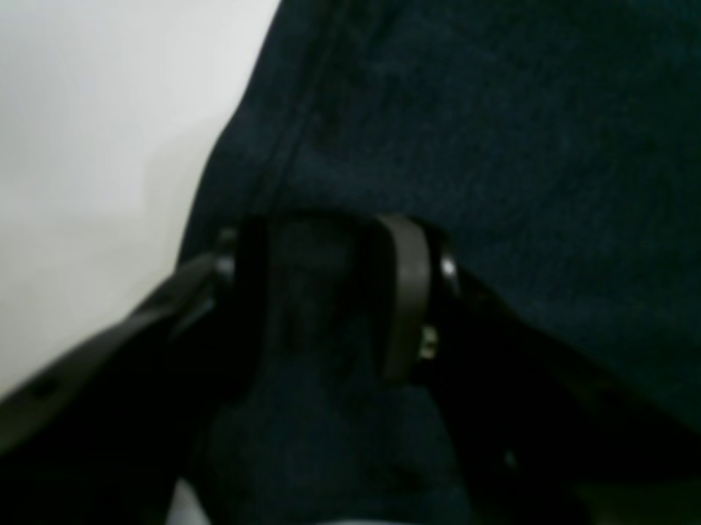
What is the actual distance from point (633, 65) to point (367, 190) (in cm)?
9.0

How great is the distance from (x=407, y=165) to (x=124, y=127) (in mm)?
79

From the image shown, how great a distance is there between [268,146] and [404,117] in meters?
0.040

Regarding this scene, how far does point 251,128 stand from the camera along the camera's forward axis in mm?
107

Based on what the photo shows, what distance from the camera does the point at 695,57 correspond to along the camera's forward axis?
0.419 feet

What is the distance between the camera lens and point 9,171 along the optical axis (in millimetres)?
98

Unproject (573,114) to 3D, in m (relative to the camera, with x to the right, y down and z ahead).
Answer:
(0.066, -0.045, 0.123)

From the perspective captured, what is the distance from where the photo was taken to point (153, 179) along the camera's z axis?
104 millimetres

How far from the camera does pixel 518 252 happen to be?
122 mm

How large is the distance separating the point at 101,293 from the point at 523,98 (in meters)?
0.132

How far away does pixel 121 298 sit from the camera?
0.342 feet

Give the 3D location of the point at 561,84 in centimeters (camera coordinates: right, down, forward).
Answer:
(6.3, -5.3, 12.2)

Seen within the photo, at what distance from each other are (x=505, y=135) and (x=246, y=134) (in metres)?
0.075

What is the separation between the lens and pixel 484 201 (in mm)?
120

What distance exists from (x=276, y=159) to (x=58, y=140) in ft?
0.189

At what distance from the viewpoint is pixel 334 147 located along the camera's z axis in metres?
0.114

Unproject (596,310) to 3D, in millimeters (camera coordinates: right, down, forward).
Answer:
(70, 14, 118)

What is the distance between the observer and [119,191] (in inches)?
4.05
